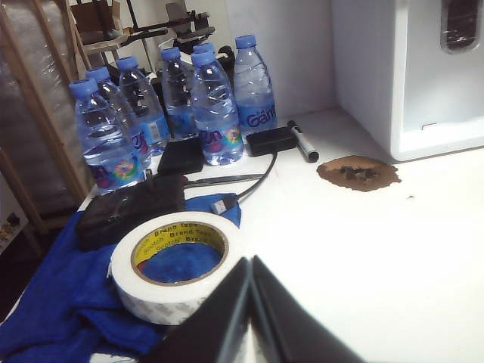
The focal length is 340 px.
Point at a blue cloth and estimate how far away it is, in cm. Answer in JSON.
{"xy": [69, 315], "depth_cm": 30.0}
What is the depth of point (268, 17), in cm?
58.0
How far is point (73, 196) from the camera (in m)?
1.885
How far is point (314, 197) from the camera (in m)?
0.414
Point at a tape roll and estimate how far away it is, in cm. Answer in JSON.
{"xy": [159, 302], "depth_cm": 25.3}
